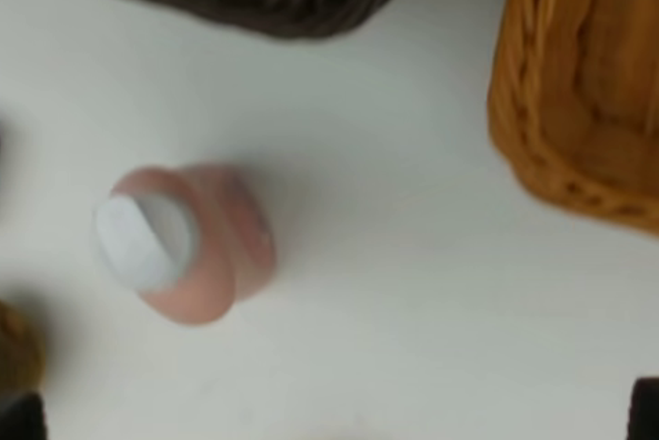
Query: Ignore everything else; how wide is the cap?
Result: Roughly 2.5 cm.
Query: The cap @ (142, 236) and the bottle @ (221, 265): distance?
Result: Looks like 3.4 cm.
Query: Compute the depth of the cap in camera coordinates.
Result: It's 22.5 cm away.
